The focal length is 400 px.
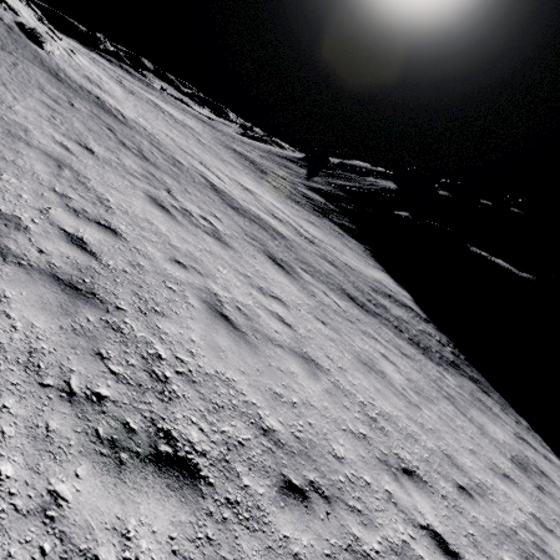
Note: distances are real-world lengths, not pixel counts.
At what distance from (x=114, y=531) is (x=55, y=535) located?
38cm

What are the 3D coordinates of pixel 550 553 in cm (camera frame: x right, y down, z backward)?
(421, 426, -726)

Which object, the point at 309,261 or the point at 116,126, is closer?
the point at 116,126

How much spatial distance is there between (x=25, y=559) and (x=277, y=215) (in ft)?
65.2

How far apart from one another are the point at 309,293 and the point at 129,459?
8618mm

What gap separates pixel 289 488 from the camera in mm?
4163

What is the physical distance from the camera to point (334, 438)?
5587 mm

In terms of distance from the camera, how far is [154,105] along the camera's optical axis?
93.6 feet

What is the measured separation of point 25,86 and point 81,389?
1059cm

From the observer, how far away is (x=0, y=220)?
14.4 ft

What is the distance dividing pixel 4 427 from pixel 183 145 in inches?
809

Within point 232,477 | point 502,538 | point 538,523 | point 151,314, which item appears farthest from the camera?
point 538,523

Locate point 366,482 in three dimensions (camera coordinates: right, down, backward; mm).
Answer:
(1002, 2416, -5234)

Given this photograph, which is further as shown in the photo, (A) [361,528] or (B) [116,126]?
(B) [116,126]

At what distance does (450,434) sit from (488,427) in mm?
3478

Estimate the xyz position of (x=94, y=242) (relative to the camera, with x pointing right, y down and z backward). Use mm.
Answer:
(-2699, -552, -5485)

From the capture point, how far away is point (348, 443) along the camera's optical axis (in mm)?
5734

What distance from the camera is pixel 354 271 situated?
20.9 metres

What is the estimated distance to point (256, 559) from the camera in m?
3.24

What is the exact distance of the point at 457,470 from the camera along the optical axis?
7.54 m

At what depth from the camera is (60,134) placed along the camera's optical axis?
8535 millimetres

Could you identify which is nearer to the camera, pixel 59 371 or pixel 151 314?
pixel 59 371

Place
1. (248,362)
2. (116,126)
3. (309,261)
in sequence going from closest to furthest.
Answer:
(248,362) → (116,126) → (309,261)
